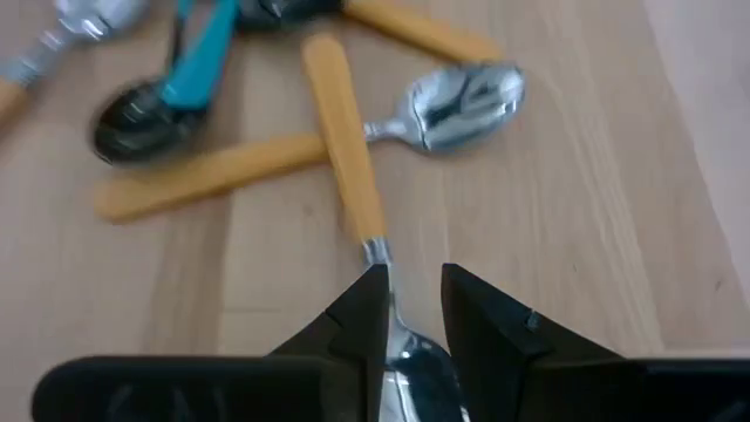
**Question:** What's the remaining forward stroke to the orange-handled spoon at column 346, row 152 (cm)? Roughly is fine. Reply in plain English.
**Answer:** Moving straight along its axis, the tool tip reaches the level of the orange-handled spoon at column 346, row 152 after 6 cm.

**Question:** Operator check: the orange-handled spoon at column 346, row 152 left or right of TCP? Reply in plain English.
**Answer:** The orange-handled spoon at column 346, row 152 is positioned to the gripper's left.

